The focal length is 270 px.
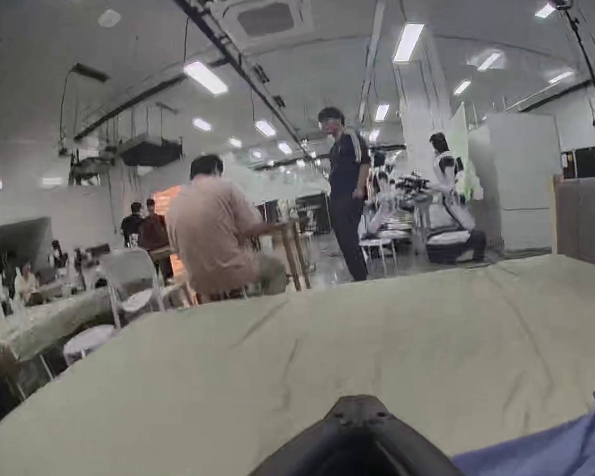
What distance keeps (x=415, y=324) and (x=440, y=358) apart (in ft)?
0.511

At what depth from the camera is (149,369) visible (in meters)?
0.579

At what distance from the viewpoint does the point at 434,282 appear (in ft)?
2.698

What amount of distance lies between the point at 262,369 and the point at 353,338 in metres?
0.213

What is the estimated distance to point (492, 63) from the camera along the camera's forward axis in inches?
201.94

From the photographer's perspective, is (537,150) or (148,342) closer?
(148,342)

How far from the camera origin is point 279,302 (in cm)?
93.3

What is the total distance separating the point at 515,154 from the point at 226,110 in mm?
7250

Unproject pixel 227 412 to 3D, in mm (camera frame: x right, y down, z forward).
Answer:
(-130, 278, 377)

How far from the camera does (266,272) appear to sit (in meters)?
1.721

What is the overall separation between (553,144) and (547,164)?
291mm

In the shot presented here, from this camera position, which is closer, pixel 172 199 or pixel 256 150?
pixel 172 199

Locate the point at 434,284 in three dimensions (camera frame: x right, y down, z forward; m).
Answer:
(0.450, 0.146, 0.801)

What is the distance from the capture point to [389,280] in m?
0.953

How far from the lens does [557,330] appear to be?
0.347 metres

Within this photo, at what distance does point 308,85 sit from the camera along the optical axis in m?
7.164

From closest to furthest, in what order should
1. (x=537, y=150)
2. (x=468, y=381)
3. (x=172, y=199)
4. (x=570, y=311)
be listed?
(x=468, y=381), (x=570, y=311), (x=172, y=199), (x=537, y=150)

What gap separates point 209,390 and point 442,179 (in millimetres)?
2983

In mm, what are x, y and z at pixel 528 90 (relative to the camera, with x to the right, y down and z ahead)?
(6520, -4977, 5382)

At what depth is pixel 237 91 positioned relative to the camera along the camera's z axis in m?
6.660

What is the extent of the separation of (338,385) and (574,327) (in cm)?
52.1

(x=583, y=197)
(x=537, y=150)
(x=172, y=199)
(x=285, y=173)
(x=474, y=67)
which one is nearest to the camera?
(x=583, y=197)

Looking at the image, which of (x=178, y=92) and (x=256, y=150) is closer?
(x=178, y=92)
